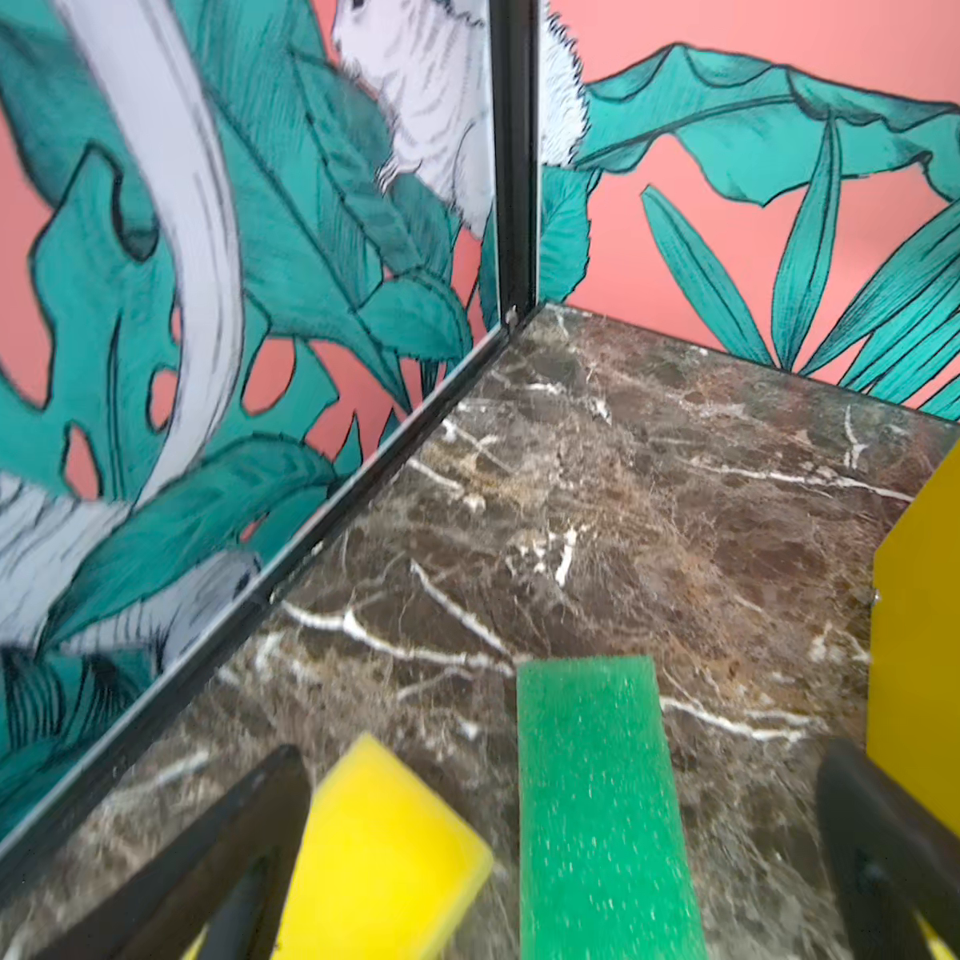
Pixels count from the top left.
Q: If this photo were flipped horizontally, left to right, would the green sponge at (607, 894) be on the left or right side of the yellow sponge at (394, 865)?
A: Left.
Q: If the green sponge at (607, 894) is going to bump into the yellow sponge at (394, 865) by moving sideways, it has to move which way in the picture, right or left?
A: Left.
